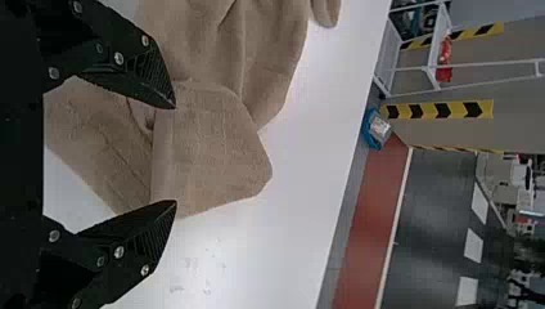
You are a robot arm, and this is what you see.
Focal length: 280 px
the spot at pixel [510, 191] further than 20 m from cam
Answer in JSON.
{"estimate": false}
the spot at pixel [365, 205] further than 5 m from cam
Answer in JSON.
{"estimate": false}
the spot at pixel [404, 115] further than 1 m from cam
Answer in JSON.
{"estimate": true}
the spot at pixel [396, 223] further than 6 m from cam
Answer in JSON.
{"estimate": false}
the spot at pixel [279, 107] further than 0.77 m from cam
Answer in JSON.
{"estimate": false}
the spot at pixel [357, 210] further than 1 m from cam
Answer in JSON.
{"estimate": true}
